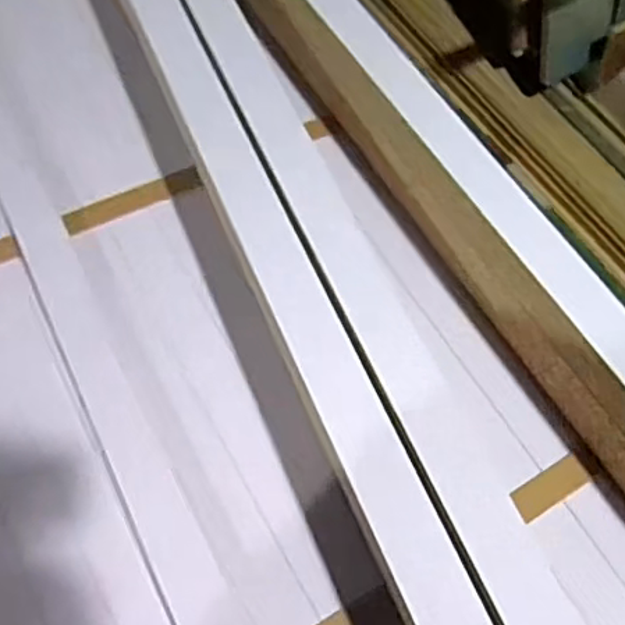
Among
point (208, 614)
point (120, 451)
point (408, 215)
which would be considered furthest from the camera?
point (408, 215)

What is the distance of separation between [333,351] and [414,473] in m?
0.104

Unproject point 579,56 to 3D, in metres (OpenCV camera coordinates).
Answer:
(0.676, -0.649, 1.881)

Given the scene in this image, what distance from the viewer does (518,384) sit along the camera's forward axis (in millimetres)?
639

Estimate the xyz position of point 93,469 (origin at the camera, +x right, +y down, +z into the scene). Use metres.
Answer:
(-0.161, 0.118, 0.617)

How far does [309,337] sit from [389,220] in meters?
0.217

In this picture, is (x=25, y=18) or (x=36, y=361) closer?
(x=36, y=361)

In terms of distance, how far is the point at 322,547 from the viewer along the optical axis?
58.5 cm

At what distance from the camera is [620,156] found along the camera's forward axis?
6.210 feet

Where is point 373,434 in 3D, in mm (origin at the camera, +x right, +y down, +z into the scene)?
(41, 81, 511)

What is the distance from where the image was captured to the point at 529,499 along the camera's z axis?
58.9 centimetres

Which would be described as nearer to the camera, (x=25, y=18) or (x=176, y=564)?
(x=176, y=564)

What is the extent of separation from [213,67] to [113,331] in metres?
0.242

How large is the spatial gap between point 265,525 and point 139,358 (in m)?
0.178

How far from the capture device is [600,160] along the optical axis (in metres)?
1.942

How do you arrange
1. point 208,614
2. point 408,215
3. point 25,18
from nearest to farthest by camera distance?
1. point 208,614
2. point 408,215
3. point 25,18

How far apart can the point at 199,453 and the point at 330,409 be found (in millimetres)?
150

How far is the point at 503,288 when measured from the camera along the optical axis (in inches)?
24.15

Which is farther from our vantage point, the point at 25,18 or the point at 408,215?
the point at 25,18

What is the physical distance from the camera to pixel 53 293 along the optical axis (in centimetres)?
70.3

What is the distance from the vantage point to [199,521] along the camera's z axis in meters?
0.596

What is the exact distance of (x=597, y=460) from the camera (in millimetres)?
591

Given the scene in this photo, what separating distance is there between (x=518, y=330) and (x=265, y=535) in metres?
0.254
